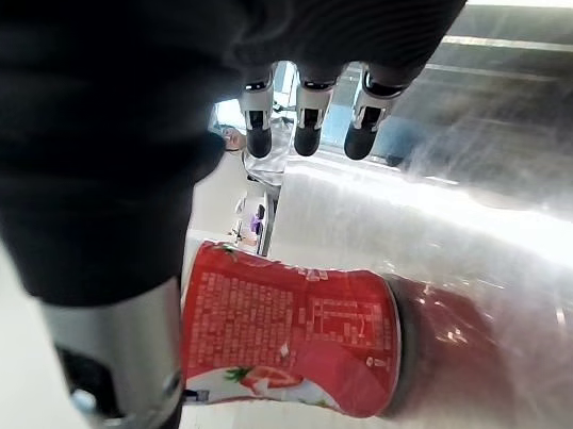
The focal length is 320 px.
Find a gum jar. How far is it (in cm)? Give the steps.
Position in the image: (296, 332)
Opposite edges: (288, 400), (298, 267)
Size in the image = sqrt((298 - 288)**2 + (400 - 267)**2) = 133 px
Real size ~ 5.4 cm
Depth = focal length * real size / size in the image = 320 * 5.4 / 133 = 13.0 cm
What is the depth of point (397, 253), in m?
0.178
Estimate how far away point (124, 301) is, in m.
0.062
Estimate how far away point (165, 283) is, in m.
0.067
